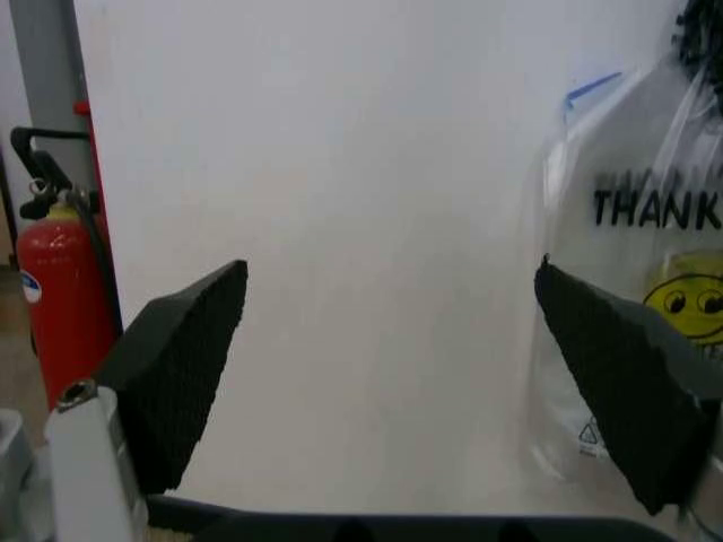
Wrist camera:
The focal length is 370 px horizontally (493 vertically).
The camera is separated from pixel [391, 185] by 0.48 metres.
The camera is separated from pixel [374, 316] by 0.51 metres.
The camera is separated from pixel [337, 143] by 0.48 metres.
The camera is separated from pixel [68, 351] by 0.59 metres.
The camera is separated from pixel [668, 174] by 0.39 metres.
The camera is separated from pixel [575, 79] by 0.42 metres.
